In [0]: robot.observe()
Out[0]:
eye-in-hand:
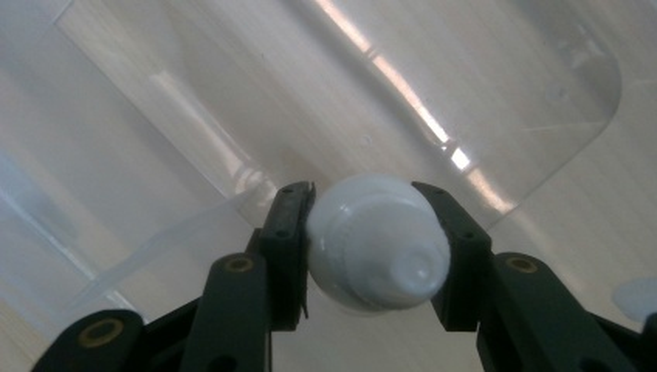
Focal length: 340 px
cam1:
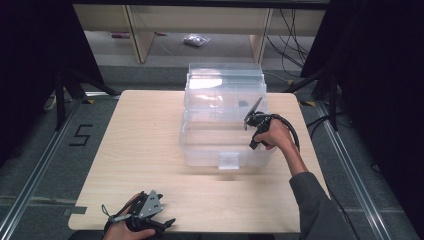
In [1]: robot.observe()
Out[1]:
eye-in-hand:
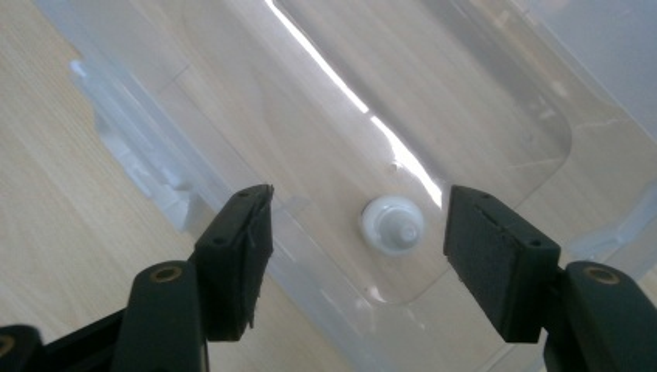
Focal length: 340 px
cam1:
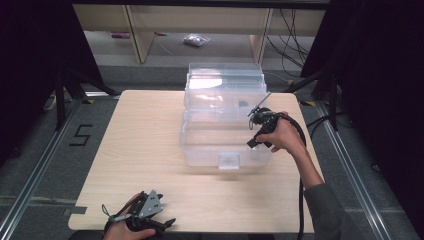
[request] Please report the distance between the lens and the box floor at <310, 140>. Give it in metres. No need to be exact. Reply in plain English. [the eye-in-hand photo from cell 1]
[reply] Roughly 0.22 m.
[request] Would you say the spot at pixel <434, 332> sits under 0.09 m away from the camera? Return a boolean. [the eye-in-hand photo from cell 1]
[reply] False
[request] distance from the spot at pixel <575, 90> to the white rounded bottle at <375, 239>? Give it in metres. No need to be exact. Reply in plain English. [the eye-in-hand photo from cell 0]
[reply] I'd say 0.14 m.
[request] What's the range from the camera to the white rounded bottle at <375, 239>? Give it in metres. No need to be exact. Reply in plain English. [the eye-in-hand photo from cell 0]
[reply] The white rounded bottle at <375, 239> sits about 0.07 m away.
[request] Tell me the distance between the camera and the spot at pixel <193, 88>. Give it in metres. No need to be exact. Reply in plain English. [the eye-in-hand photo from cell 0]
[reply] The spot at pixel <193, 88> sits about 0.16 m away.
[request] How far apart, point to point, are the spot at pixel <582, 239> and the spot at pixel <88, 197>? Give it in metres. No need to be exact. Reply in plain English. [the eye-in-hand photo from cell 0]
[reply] Close to 0.25 m.
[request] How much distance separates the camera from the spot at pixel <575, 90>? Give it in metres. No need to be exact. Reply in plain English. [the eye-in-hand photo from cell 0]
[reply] 0.15 m, roughly.
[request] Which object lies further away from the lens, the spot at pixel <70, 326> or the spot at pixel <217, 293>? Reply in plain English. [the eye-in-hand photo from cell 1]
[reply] The spot at pixel <70, 326> is further.
